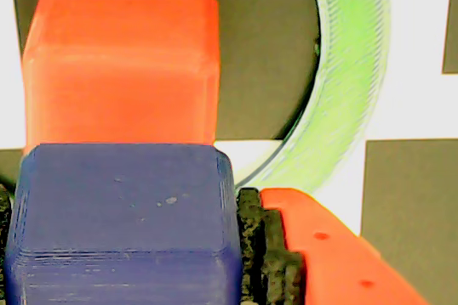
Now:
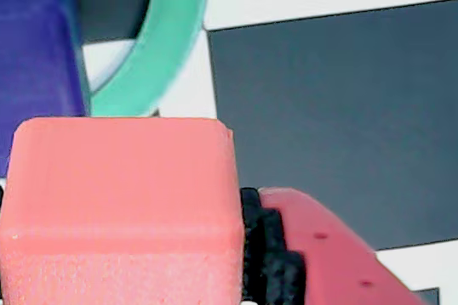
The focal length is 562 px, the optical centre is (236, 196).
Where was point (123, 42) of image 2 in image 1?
[266, 139]
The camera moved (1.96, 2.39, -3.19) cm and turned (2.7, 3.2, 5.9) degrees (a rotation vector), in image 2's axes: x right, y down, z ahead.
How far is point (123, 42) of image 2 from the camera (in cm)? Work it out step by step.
Match in image 1: (266, 139)
Lens distortion: small
With the camera's turn undone = (266, 139) rotated by (-2.7, -3.2, -5.9) degrees = (230, 165)
Disparity in y = 165 - 42 = 123 px
Pixels from centre = 165 - 196 = -31 px
Depth = (focal length · move down - pixels from centre · move ahead) / disparity = (562 · 2.39 - (-31) · (-3.19)) / 123 = (1343.18 - 98.89) / 123 = 1244.29 / 123 = 10.1 cm
